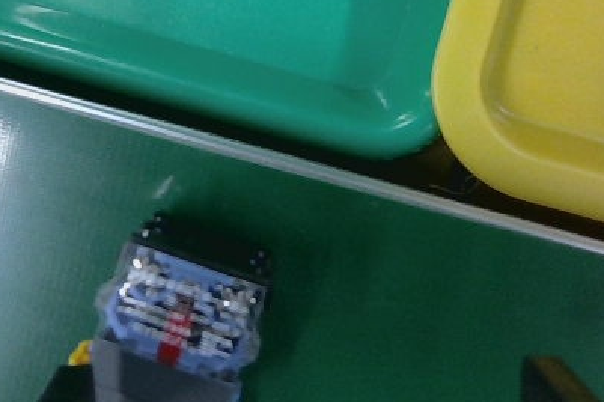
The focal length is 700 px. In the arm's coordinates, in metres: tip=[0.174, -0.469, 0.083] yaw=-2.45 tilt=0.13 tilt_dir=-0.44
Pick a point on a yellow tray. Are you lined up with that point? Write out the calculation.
Yellow tray: pixel (582, 86)
Where the gripper would land: (302, 348)
Gap right in the image ≈ 0.097 m
Gap up in the image ≈ 0.069 m
Image right, in the arm's axes = (cos(yaw), sin(yaw)) = (cos(-2.45), sin(-2.45)) = (-0.770, -0.638)
Image up, in the arm's axes = (-sin(yaw), cos(yaw)) = (0.638, -0.770)
Move = gap right * image right + gap up * image up = 0.097 * (-0.770, -0.638) + 0.069 * (0.638, -0.770) = (-0.031, -0.115) m
Goal = tip + move = (0.174, -0.469) + (-0.031, -0.115) = (0.143, -0.584) m
Length of the move = sqrt((-0.031)^2 + (-0.115)^2) = 0.119 m
Lined up (within 0.02 m)? 0.119 >= 0.02, so no
